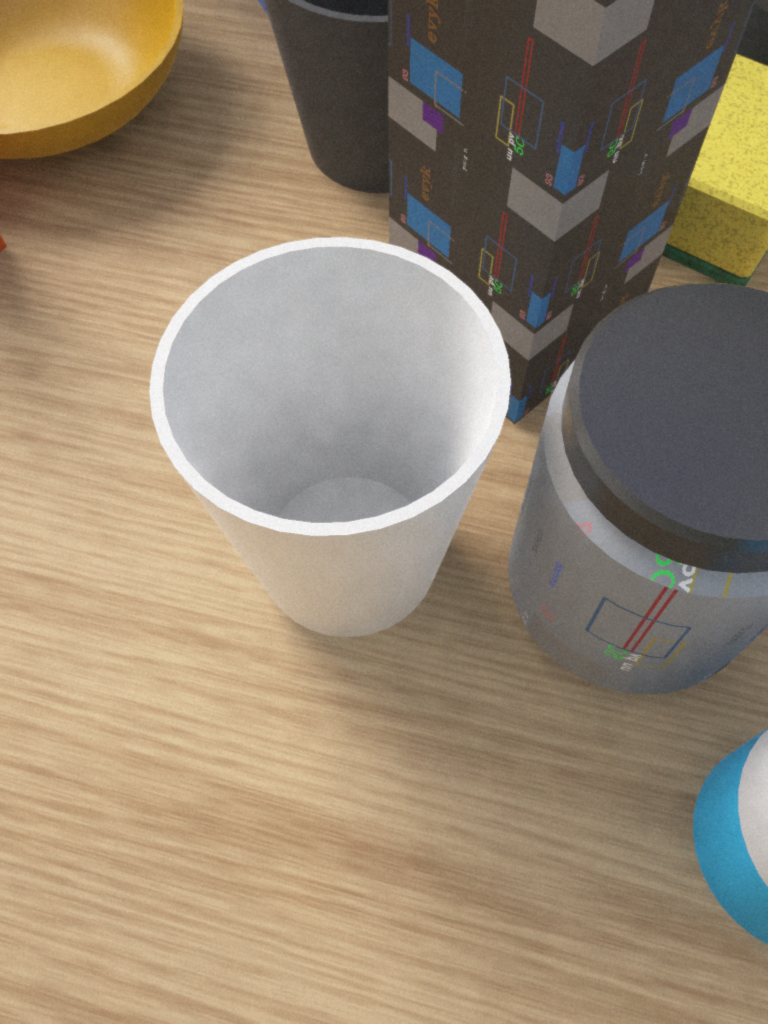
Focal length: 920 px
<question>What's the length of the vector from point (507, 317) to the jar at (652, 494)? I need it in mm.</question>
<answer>109</answer>
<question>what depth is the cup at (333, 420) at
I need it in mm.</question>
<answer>294</answer>
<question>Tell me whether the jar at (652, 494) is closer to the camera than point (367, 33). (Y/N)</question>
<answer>Y</answer>
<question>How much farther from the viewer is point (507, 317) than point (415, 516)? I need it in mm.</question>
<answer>89</answer>
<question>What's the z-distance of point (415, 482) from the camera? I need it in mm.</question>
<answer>303</answer>
